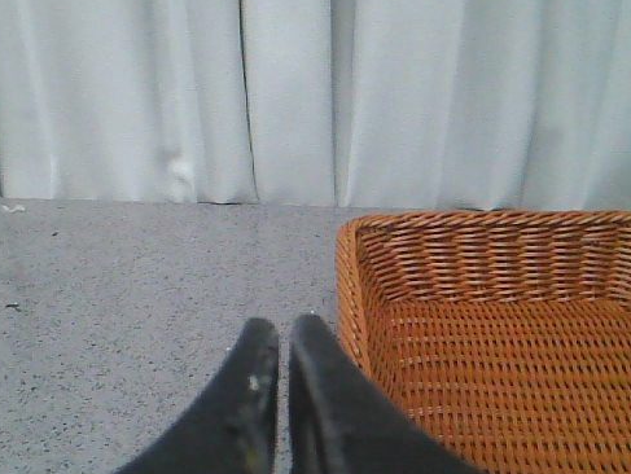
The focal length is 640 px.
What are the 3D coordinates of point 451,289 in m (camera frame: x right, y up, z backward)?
(0.098, -0.038, -0.469)

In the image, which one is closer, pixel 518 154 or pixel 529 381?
pixel 529 381

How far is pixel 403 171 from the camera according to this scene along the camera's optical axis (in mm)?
629

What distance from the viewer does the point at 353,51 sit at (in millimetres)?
578

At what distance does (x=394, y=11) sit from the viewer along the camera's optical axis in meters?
0.554

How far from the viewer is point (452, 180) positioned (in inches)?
24.79

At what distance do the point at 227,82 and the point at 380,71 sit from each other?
0.141m

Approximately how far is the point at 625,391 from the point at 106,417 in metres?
0.299

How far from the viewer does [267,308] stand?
0.482 m

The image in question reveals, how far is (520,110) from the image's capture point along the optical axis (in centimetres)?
59.6

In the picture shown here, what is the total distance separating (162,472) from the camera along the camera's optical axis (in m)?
0.064

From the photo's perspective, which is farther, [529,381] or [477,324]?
[477,324]

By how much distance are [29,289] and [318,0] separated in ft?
1.115

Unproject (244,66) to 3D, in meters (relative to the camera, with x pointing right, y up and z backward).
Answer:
(-0.066, 0.158, -0.584)

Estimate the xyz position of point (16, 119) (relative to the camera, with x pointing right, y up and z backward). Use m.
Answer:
(-0.309, 0.121, -0.643)

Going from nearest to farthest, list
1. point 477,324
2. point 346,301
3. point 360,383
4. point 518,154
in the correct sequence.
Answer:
point 360,383
point 346,301
point 477,324
point 518,154

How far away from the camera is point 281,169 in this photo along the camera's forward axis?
2.070ft

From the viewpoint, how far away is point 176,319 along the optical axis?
1.539 feet

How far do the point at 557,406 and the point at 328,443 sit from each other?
0.336 metres

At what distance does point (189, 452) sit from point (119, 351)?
1.272 ft

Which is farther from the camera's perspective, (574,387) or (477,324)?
(477,324)

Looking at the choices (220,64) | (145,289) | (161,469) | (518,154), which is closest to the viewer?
(161,469)

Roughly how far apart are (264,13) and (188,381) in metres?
0.328
